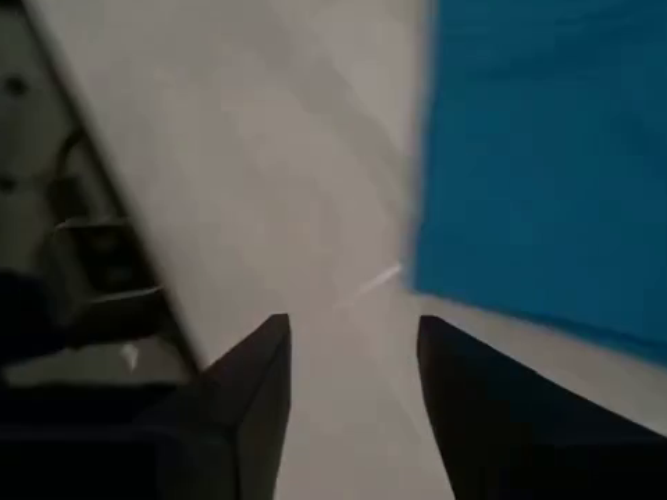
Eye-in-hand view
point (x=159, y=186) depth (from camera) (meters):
0.232
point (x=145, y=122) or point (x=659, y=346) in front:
point (x=659, y=346)
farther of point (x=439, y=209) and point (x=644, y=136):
point (x=439, y=209)
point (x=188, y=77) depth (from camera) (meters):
0.222
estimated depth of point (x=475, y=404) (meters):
0.076
